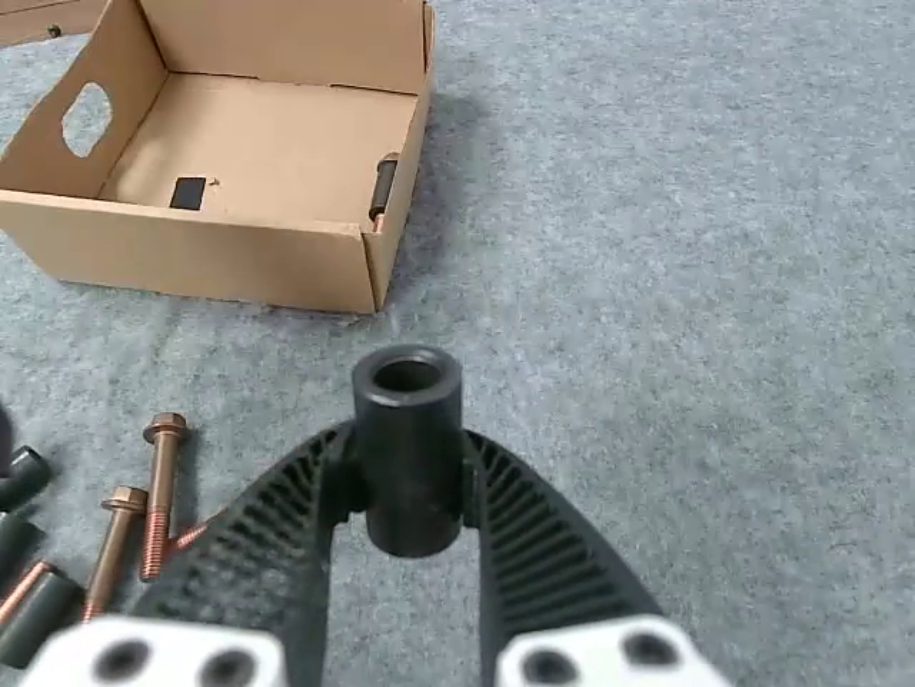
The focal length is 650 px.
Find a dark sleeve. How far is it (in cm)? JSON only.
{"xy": [408, 430], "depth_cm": 11.3}
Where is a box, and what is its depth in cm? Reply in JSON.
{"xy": [215, 258], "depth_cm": 31.5}
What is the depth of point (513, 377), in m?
0.33
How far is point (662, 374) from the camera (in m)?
0.33
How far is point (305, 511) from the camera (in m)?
0.10
